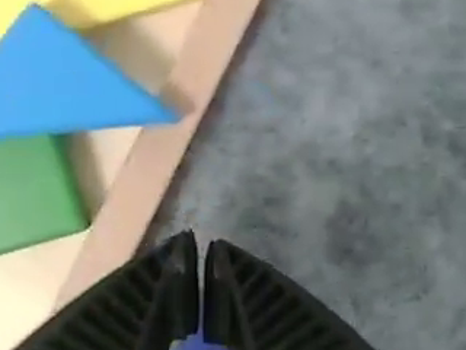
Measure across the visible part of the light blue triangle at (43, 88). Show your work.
True size ≈ 2.4 cm
Edge pixels: (36, 6), (48, 134)
Apparent size = √((48 - 36)² + (134 - 6)²) = 129 px
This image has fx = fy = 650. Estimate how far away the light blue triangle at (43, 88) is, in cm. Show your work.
Distance from the camera = focal length · true size / apparent size = 650 · 2.4 / 129 = 12.1 cm
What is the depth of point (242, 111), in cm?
14.2
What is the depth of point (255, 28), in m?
0.141
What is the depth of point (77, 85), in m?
0.124
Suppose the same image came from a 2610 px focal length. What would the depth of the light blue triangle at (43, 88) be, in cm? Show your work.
Distance from the camera = focal length · true size / apparent size = 2610 · 2.4 / 129 = 48.6 cm
